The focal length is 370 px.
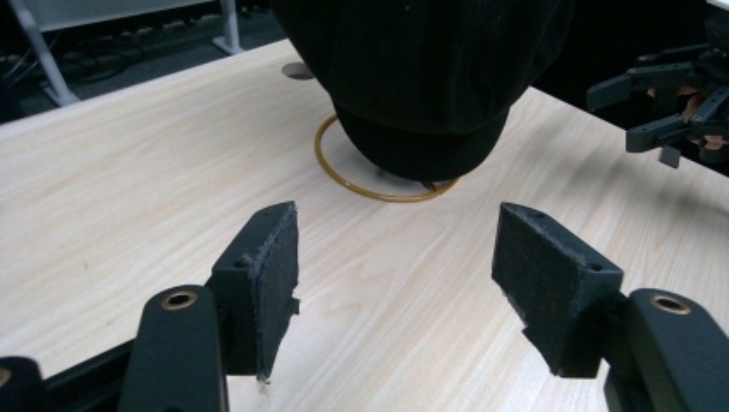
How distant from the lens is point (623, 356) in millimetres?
66

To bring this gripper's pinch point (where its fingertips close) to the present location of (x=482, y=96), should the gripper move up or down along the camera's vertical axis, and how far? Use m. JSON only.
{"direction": "up", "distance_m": 0.084}

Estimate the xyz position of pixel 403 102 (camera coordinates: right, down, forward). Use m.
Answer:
(0.026, -0.070, 0.251)

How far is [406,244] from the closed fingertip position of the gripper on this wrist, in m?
0.213

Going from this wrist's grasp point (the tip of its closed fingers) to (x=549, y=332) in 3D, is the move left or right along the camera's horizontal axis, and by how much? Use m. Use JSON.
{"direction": "right", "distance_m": 0.030}

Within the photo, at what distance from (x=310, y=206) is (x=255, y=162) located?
0.258 ft

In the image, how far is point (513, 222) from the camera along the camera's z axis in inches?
3.63

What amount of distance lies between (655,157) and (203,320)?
58.0 cm

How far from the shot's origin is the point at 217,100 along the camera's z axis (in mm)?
428

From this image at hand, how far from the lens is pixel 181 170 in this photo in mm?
345

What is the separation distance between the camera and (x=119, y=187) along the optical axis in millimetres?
321

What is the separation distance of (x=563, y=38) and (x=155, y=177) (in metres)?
0.354

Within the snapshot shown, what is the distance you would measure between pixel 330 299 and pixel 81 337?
16.1 cm

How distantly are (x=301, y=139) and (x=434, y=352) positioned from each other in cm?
25.1

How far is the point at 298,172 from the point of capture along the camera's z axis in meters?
0.365

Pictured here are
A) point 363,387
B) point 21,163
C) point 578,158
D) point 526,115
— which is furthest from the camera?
point 526,115

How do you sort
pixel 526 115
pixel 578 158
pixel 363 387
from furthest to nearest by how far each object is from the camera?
pixel 526 115 > pixel 578 158 > pixel 363 387

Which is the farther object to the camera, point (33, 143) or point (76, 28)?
point (76, 28)

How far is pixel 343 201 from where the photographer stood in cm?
34.8

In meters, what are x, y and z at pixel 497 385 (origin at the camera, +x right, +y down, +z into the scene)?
(0.090, 0.121, 0.251)

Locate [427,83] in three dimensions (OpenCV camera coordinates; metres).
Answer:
(0.040, -0.079, 0.239)

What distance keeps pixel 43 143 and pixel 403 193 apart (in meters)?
0.340

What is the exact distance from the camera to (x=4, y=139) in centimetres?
34.1

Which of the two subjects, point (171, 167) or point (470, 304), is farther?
point (171, 167)

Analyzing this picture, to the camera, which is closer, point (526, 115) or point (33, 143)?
point (33, 143)

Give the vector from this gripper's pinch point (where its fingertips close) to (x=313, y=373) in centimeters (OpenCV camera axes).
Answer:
(-4.3, 10.1, 12.7)

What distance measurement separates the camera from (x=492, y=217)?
362 mm
